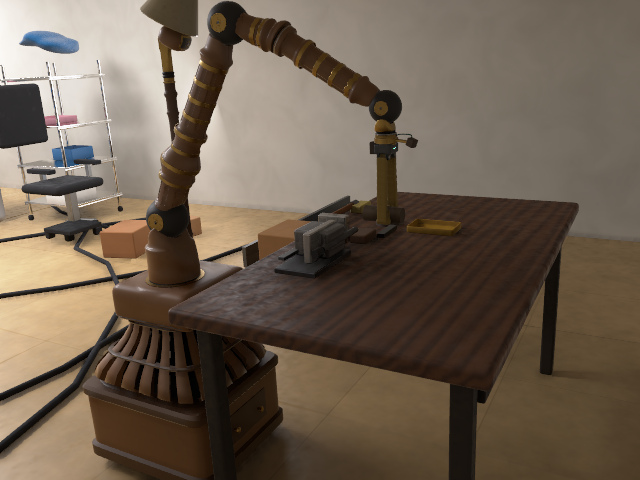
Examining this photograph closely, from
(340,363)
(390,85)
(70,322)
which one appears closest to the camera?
(340,363)

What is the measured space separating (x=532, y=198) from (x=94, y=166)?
5013 millimetres

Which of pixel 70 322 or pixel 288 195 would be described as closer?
pixel 70 322

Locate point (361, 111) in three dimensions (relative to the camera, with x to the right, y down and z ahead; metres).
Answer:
(0.369, -1.142, 5.320)

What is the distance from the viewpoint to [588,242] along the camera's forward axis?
4.588 metres

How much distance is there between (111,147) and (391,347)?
18.022 ft

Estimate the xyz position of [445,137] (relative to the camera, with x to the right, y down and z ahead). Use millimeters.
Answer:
(1053, -860, 5024)

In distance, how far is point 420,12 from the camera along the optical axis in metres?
4.837

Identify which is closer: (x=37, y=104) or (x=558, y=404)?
(x=558, y=404)

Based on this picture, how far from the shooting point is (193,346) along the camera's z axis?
2.085 meters

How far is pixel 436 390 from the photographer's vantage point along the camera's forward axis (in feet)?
8.800

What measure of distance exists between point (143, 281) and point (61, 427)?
893 millimetres

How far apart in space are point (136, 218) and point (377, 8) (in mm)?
3083

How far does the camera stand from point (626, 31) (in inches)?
165.33

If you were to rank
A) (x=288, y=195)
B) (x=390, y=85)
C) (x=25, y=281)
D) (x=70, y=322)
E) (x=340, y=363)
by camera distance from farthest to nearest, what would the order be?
(x=288, y=195)
(x=390, y=85)
(x=25, y=281)
(x=70, y=322)
(x=340, y=363)

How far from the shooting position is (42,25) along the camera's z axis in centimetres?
691.4

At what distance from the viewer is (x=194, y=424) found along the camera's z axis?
77.63 inches

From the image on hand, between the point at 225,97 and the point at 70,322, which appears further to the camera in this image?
the point at 225,97

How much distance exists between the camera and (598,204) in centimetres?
459.9

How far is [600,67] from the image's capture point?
433.7 centimetres

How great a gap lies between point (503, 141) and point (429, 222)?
2778mm

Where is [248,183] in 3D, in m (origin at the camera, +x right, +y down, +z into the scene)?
(-0.732, -0.579, 6.135)

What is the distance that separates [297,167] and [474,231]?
12.173ft
